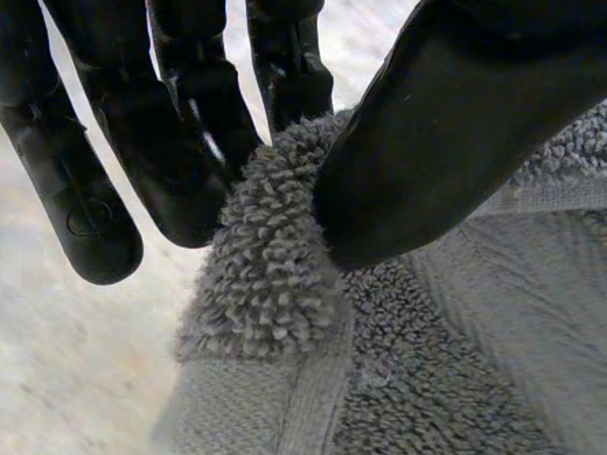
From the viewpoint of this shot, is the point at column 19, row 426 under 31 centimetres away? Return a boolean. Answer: false
